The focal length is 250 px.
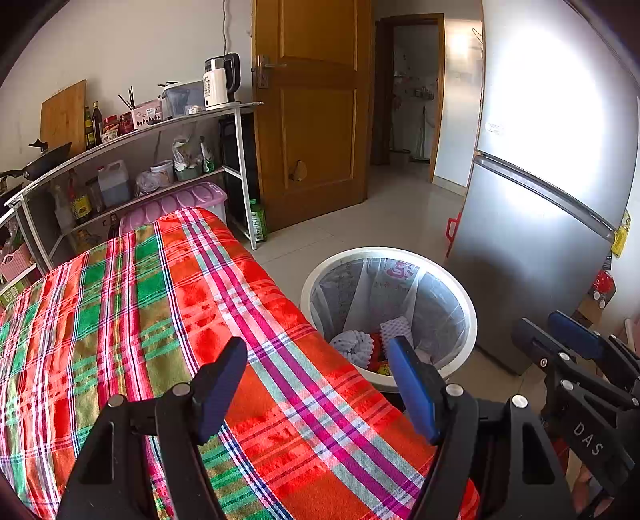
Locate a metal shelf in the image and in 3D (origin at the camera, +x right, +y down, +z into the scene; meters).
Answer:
(132, 160), at (-0.962, -0.601, 0.918)

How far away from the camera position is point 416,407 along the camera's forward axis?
0.07 m

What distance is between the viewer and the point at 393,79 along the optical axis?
219.6cm

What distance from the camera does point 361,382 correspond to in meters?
0.18

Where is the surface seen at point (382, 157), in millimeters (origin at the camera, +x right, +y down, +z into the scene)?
(794, -1428, 2661)

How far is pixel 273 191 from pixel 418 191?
1428mm

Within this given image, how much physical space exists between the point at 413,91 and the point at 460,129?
1.40 m

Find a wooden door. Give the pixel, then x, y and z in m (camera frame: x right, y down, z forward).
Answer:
[316,112], at (0.001, -0.871, 1.114)

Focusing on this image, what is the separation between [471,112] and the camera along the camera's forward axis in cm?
154.1

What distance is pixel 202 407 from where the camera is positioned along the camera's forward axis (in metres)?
0.06

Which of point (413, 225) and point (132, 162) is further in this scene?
point (413, 225)

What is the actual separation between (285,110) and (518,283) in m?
1.21

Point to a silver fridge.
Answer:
(552, 224)

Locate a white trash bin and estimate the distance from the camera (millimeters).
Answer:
(472, 316), 280 millimeters

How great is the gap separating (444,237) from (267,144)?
1167 millimetres

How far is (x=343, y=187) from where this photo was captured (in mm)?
1519

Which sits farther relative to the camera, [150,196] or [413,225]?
[413,225]

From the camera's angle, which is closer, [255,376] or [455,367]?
[255,376]

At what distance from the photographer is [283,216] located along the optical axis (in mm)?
1356

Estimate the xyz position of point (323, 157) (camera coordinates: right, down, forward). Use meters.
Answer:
(0.042, -0.680, 1.304)

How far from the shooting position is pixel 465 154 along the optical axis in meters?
1.82
